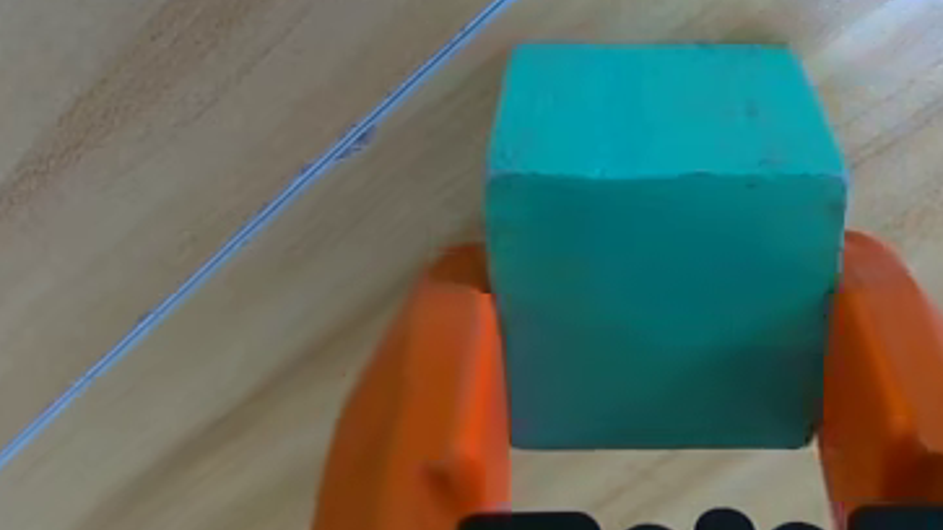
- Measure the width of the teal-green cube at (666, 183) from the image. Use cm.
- 4 cm.
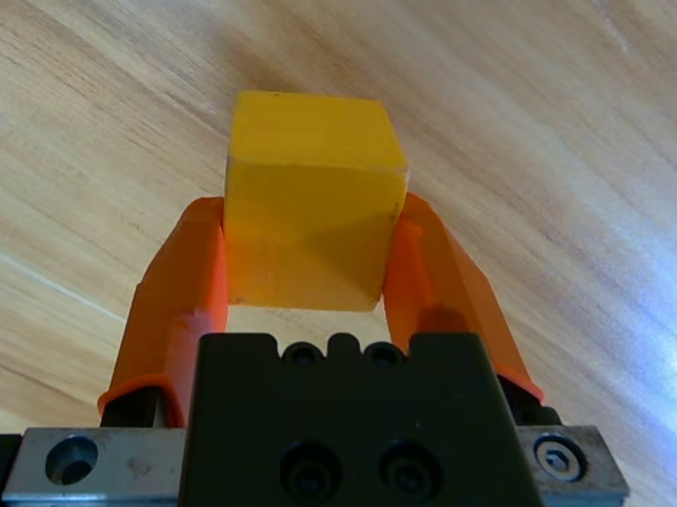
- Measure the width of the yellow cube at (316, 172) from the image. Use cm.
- 4 cm.
